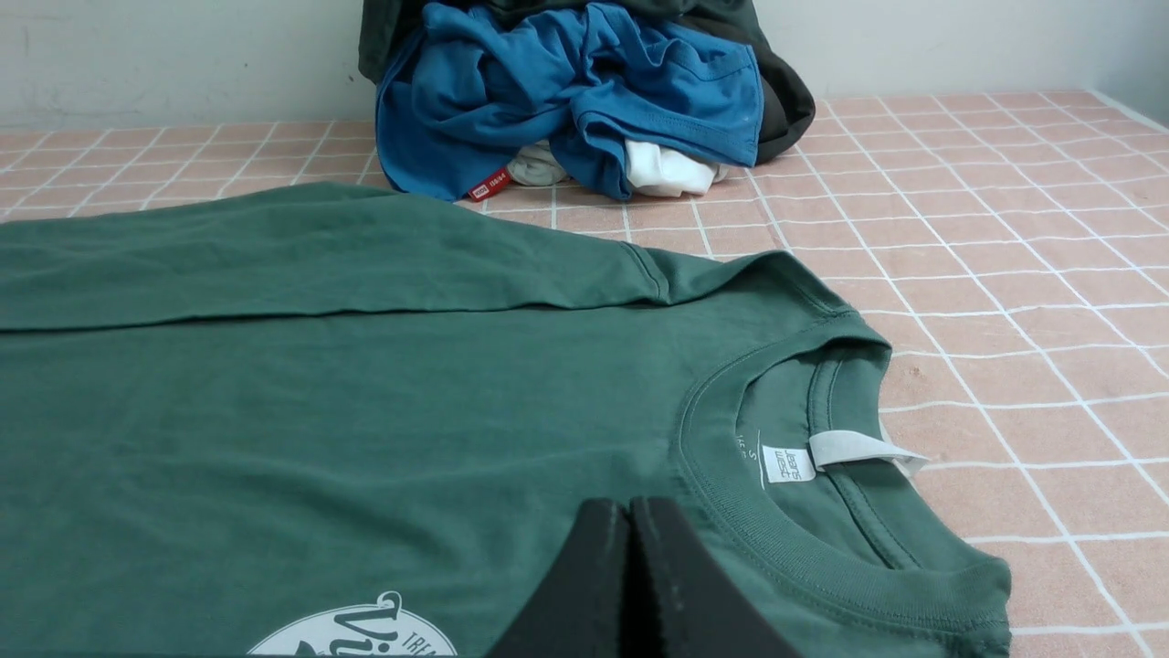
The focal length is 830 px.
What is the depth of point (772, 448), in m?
0.355
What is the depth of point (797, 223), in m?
0.539
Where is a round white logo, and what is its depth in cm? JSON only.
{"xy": [352, 630], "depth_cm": 28.7}
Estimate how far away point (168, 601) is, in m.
0.301
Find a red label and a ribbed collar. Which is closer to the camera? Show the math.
Red label: pixel (490, 186), depth ≈ 58.7 cm
Ribbed collar: pixel (693, 449), depth ≈ 35.0 cm
Compare the depths: 35.0 < 58.7
Closer to the camera: ribbed collar
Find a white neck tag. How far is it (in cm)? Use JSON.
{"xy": [790, 464], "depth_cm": 34.7}
